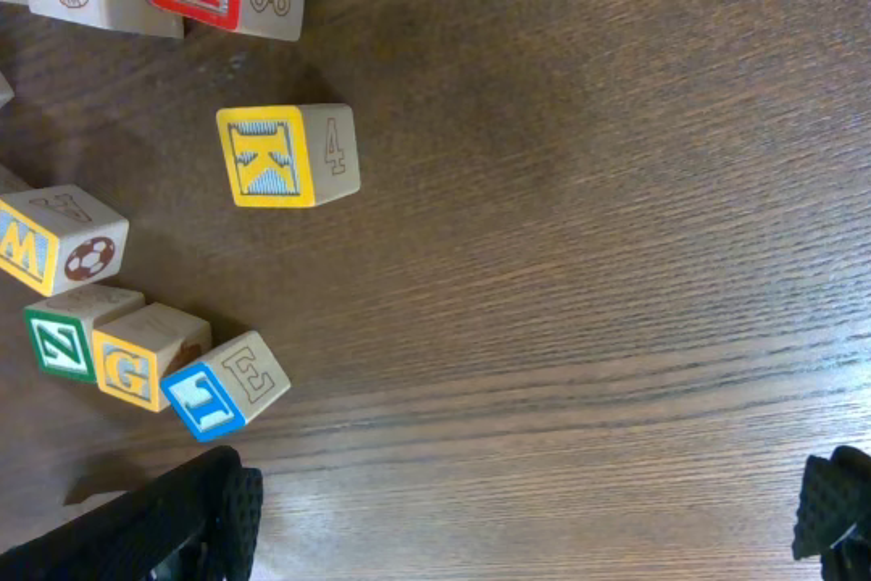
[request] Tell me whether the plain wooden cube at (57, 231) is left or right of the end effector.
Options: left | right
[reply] left
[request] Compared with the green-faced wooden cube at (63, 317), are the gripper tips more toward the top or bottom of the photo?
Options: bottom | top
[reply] bottom
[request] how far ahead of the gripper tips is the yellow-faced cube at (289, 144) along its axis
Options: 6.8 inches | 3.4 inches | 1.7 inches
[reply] 3.4 inches
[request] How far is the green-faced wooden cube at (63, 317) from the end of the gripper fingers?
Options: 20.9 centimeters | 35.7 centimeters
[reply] 20.9 centimeters
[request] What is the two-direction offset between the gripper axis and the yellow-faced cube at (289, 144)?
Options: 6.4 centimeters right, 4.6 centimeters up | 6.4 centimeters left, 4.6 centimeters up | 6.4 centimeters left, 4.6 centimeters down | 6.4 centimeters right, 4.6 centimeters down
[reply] 6.4 centimeters left, 4.6 centimeters up
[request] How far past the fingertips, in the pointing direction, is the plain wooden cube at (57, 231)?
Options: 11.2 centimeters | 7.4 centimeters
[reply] 11.2 centimeters
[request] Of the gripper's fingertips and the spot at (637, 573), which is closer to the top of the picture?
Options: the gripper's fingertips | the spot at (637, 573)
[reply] the gripper's fingertips
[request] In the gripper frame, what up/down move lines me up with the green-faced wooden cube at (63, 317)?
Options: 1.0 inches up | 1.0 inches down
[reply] 1.0 inches down
